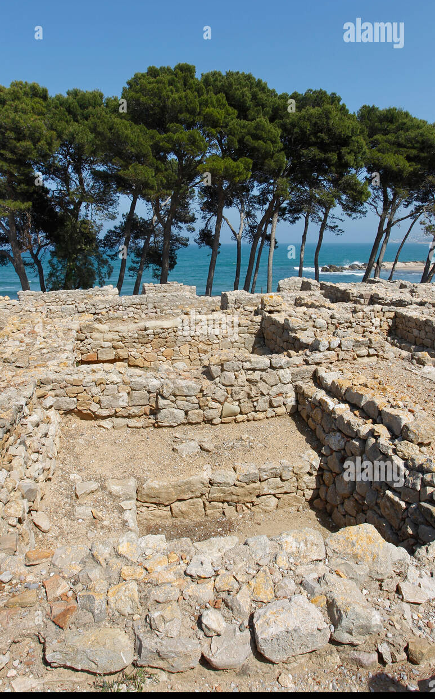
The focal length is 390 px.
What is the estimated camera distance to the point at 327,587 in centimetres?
294

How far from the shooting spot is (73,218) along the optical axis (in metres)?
20.3

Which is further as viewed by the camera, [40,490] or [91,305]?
[91,305]

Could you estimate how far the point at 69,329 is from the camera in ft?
33.5

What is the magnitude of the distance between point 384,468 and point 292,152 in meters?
20.5

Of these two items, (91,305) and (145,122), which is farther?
(145,122)

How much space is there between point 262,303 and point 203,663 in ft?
35.1

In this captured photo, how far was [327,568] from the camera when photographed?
10.4 ft

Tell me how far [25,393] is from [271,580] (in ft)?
13.7

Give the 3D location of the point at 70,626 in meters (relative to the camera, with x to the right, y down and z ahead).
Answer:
(-1.01, 1.90, 2.63)

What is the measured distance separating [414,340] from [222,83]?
17668 mm

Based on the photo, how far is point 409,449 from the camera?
463 centimetres

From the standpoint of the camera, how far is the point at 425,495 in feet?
13.8

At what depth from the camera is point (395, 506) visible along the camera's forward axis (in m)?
4.49

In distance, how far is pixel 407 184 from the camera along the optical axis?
926 inches

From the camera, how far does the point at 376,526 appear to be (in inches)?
185

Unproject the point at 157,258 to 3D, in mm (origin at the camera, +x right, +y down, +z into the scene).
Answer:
(-3712, -5608, 23985)

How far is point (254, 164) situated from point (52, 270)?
42.3ft

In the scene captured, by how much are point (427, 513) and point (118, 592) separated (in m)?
3.18

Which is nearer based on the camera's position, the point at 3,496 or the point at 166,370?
the point at 3,496

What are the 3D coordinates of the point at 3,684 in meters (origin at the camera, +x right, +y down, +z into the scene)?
(-1.30, 2.04, 2.32)
